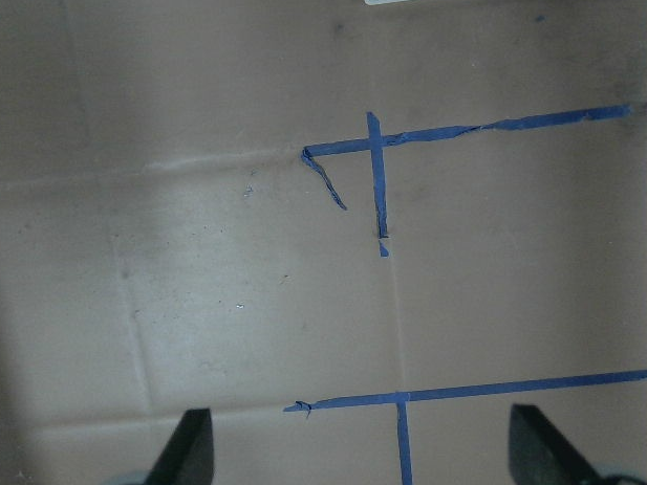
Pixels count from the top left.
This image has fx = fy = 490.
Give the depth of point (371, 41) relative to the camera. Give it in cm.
Approx. 41 centimetres.

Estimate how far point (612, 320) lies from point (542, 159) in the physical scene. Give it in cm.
Approx. 16 centimetres.

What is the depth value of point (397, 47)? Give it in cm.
Approx. 41 centimetres.

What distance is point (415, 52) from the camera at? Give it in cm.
Approx. 41 centimetres.

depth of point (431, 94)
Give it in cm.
Approx. 41 centimetres.

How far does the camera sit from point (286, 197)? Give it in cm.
Approx. 44 centimetres.

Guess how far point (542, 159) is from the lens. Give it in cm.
Approx. 42 centimetres.

